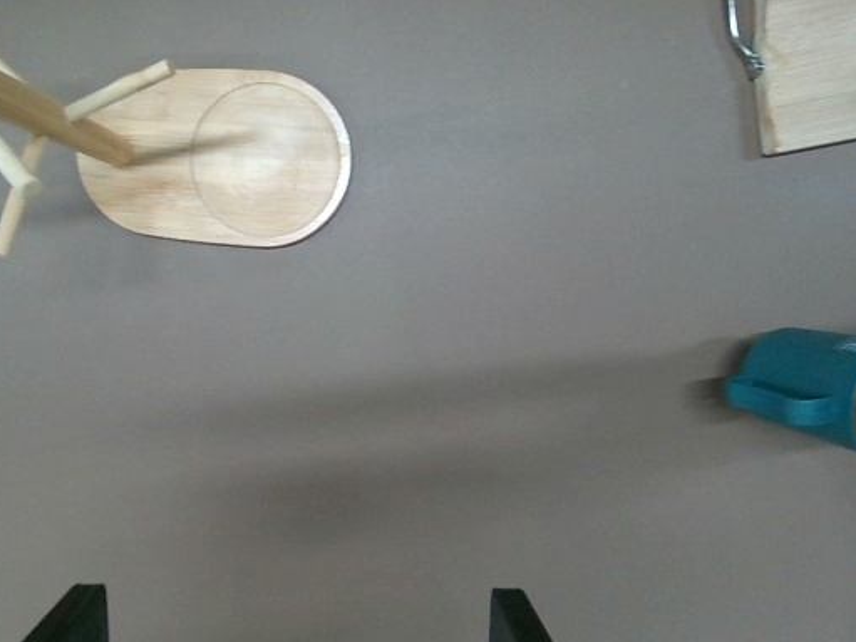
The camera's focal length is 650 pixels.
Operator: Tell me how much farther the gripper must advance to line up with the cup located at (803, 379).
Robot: About 28 centimetres along the axis.
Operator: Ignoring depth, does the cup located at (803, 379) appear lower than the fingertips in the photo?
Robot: No.
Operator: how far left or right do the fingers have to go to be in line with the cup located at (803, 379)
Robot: That's 33 centimetres to the right.
